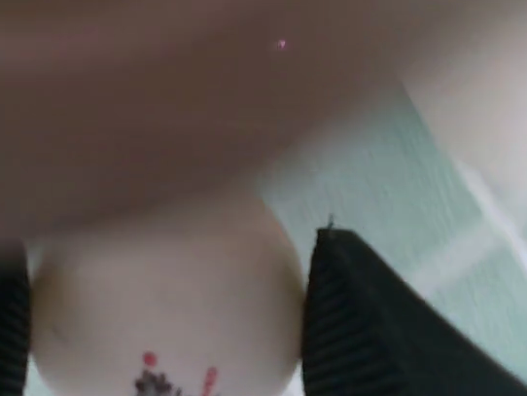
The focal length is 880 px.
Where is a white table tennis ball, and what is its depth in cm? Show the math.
Location: (168, 300)
Edges: (33, 306), (302, 306)
Size in pixels = 302 - 33 = 269 px
Real size ≈ 3.4 cm
Distance = focal length × real size / size in pixels = 880 × 3.4 / 269 = 11.1 cm
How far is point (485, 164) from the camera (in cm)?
13.3
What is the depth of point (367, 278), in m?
0.100
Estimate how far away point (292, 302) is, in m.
0.111
